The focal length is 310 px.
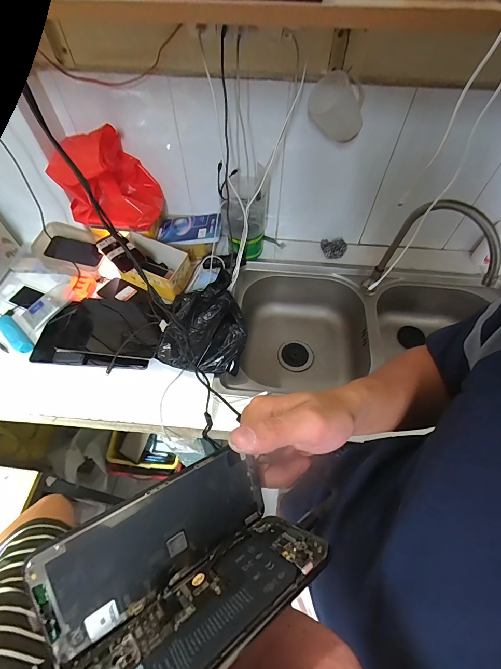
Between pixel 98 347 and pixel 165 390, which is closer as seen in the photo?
pixel 165 390

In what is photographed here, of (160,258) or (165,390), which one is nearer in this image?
(165,390)

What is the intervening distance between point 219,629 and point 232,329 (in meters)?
0.567

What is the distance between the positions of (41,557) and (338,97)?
2.223ft

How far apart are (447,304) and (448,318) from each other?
0.051 m

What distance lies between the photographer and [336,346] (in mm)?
900

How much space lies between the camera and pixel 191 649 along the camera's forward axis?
5.95 inches

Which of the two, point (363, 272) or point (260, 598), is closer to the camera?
point (260, 598)

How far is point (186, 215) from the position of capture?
87.0 cm

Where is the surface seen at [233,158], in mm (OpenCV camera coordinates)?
(-38, -397, 701)

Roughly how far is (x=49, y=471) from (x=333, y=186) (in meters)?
1.481

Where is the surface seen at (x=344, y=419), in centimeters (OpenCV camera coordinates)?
(7.4, 6.8, 24.6)

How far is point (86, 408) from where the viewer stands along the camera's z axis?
0.668 m

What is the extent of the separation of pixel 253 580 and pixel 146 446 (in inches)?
37.03

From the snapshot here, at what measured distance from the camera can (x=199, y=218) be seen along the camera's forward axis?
851 millimetres

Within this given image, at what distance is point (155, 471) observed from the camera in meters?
1.055

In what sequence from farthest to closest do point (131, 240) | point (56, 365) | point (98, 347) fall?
point (98, 347), point (131, 240), point (56, 365)

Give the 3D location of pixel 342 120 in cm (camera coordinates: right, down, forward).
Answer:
(16.7, -38.7, 56.3)

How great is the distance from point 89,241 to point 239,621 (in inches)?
34.67

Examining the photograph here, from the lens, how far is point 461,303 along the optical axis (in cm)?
85.5

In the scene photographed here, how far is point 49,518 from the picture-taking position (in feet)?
1.721

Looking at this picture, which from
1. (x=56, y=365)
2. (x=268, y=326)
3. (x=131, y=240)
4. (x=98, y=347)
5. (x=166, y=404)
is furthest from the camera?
(x=98, y=347)

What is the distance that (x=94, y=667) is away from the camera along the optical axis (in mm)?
165
